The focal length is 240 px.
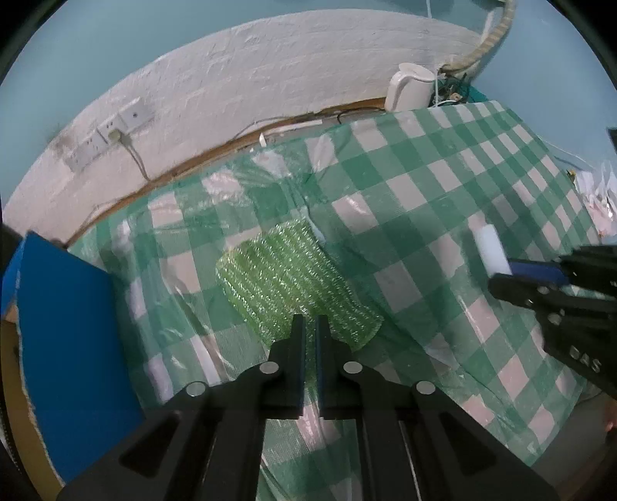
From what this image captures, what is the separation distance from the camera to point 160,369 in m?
0.138

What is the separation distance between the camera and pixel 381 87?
0.673m

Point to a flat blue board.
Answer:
(66, 347)

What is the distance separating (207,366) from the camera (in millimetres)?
138

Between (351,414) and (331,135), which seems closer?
(351,414)

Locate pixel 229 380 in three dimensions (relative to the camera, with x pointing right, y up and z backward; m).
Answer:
(-0.052, -0.080, -0.137)

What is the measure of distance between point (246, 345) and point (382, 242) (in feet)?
0.426

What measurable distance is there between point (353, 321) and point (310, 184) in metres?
0.120

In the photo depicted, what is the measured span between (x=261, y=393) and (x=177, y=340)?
112 mm

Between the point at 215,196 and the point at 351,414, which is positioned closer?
the point at 351,414

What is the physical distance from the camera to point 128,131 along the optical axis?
46.4 centimetres

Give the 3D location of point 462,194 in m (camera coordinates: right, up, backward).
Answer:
(0.162, 0.068, -0.201)

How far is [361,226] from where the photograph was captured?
188 mm

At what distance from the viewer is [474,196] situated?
200mm

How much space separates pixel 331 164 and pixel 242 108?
0.591 meters

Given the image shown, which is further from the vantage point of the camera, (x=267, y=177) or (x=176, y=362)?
(x=267, y=177)

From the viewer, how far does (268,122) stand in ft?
2.246

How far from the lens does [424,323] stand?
0.161m
